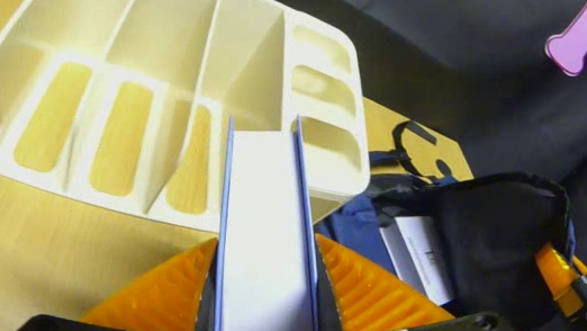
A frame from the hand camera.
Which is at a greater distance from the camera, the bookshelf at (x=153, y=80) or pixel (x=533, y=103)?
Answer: Pixel (x=533, y=103) is the farther one.
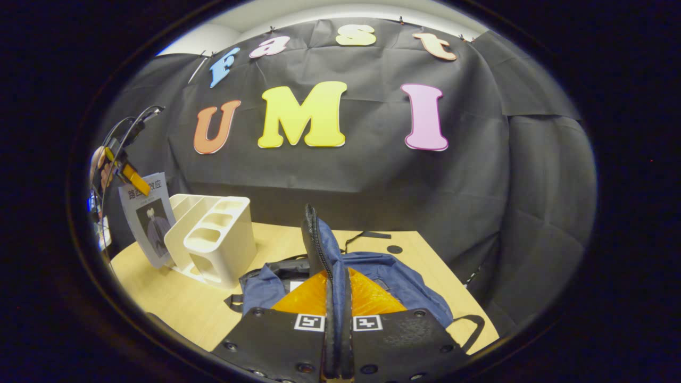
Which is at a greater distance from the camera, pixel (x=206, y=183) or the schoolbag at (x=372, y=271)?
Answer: Pixel (x=206, y=183) is the farther one.
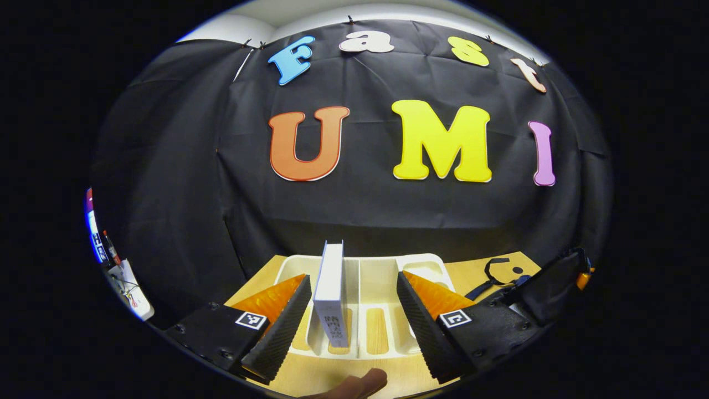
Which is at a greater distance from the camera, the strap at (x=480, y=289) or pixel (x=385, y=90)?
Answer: Pixel (x=385, y=90) is the farther one.
